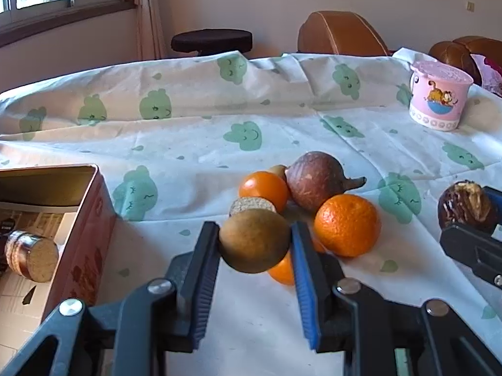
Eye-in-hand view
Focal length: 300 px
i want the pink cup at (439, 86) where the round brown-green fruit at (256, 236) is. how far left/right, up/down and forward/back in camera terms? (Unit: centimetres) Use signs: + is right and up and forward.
(-25.9, -12.6, -24.6)
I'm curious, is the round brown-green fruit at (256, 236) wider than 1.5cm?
yes
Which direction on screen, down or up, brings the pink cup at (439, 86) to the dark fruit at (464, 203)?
down
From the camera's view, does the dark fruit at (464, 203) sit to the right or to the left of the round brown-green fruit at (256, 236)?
right
